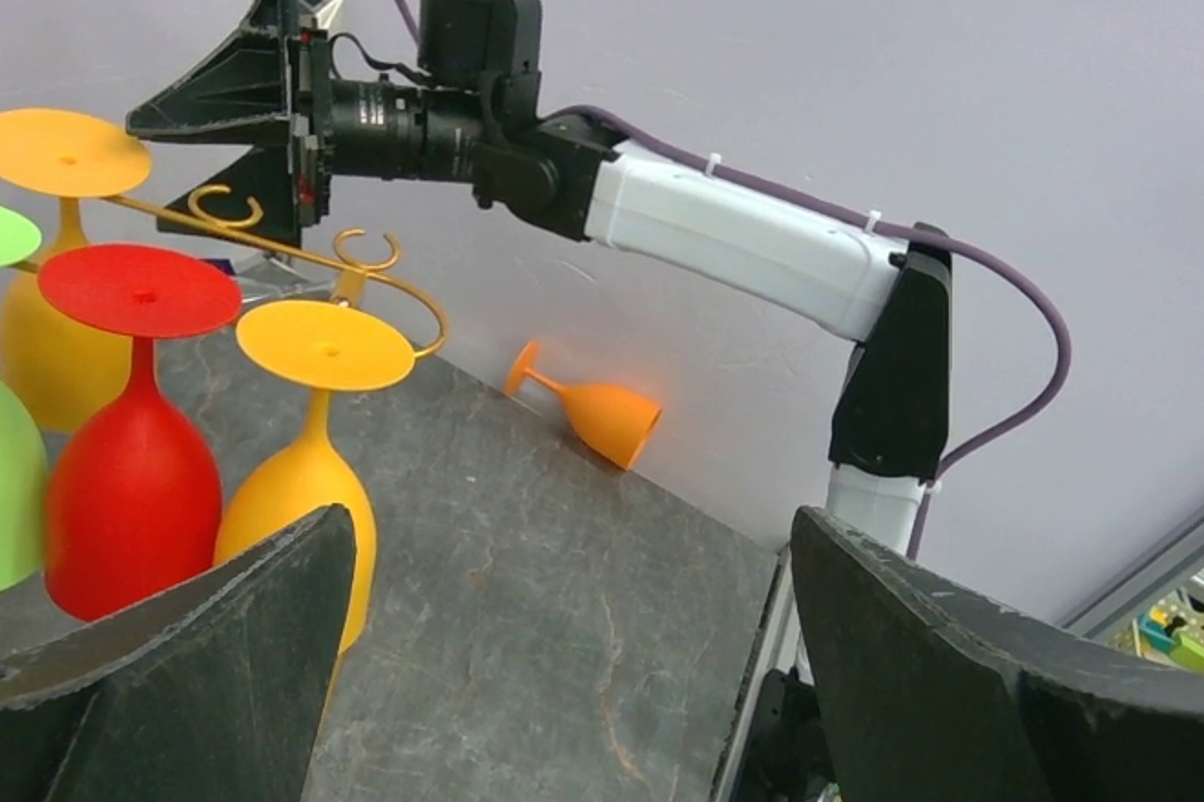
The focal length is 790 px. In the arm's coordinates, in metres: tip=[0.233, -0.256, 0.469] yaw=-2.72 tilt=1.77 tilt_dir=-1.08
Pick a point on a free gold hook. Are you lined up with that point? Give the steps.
Free gold hook: at (214, 188)
Where the gripper would land, going straight down: below the picture
Gap right in the picture ≈ -0.188 m
Gap up in the picture ≈ 0.367 m
Picture right, in the arm's axes = (cos(yaw), sin(yaw)) = (cos(-2.72), sin(-2.72)) = (-0.912, -0.409)
Picture up, in the arm's axes = (-sin(yaw), cos(yaw)) = (0.409, -0.912)
Move = gap right × picture right + gap up × picture up = -0.188 × (-0.912, -0.409) + 0.367 × (0.409, -0.912) = (0.322, -0.258) m
New position = tip + move = (0.233, -0.256) + (0.322, -0.258) = (0.555, -0.514) m
Distance to move = √(0.322² + (-0.258)²) = 0.413 m
Lined up (within 0.02 m)? 0.413 ≥ 0.02, so no
